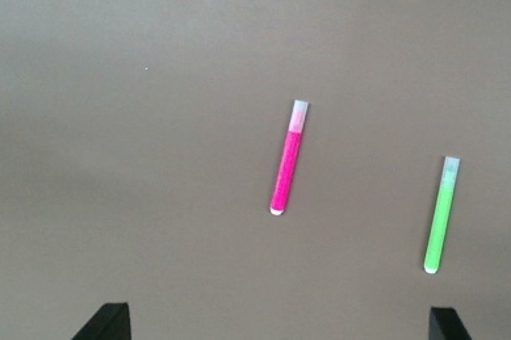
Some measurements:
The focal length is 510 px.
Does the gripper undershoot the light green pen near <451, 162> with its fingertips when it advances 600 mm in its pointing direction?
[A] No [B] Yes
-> A
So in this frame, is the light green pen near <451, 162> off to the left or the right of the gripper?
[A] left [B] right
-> B
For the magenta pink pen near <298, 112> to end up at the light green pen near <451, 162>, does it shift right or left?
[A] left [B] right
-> B
